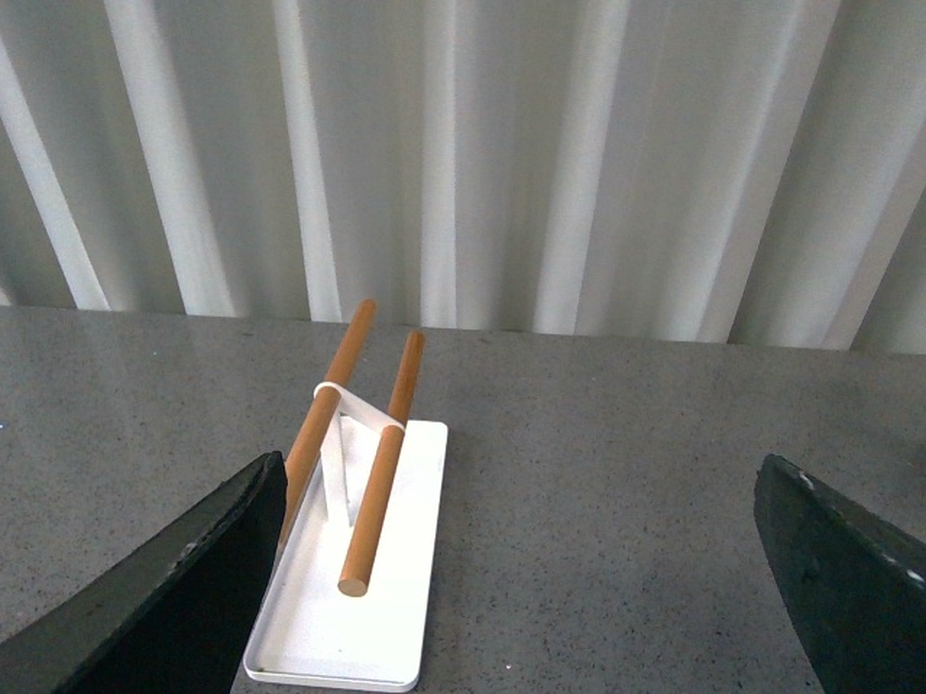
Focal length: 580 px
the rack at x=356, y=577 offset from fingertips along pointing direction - 10.9 cm
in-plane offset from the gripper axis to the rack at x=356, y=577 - Left: 6.0 cm, down: 16.2 cm
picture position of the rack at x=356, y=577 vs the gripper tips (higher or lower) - Lower
